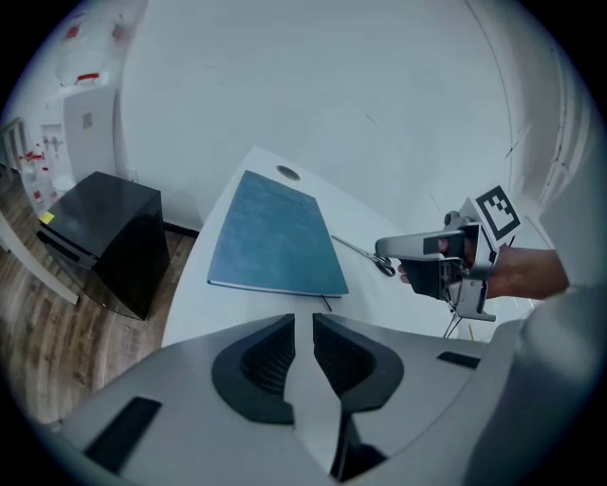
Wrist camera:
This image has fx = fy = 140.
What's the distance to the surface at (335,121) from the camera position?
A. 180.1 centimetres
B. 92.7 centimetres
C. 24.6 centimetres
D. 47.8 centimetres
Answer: D
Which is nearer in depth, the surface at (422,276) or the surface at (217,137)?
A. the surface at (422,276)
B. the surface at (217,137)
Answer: A
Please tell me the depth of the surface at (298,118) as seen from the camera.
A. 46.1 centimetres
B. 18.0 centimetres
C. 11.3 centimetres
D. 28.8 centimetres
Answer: A
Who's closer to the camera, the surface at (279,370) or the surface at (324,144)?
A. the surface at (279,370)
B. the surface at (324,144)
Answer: A
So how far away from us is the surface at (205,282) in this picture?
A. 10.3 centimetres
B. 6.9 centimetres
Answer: A
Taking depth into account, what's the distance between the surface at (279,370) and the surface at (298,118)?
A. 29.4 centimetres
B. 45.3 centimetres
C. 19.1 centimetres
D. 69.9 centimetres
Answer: D
